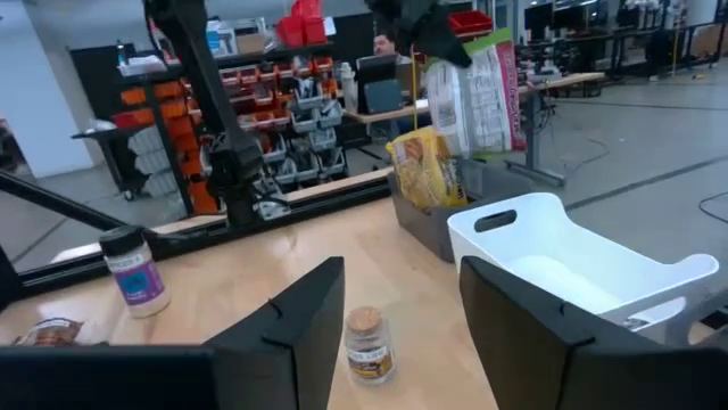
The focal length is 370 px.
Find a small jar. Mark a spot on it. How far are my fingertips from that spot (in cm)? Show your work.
Where the fingertips would meet: at (401, 269), depth ≈ 10.9 cm
Small jar: at (369, 339), depth ≈ 30.0 cm
Ahead = object depth - fingertip depth = 30.0 - 10.9 = 19.1 cm
Right of the fingertips ≈ -0.8 cm
Down from the fingertips ≈ 9.0 cm
Total distance = sqrt(ahead^2 + right^2 + down^2) = sqrt(19.1^2 + (-0.8)^2 + 9.0^2) = 21.1 cm
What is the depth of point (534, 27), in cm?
463.8
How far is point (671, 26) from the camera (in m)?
4.647
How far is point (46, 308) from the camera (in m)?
0.527
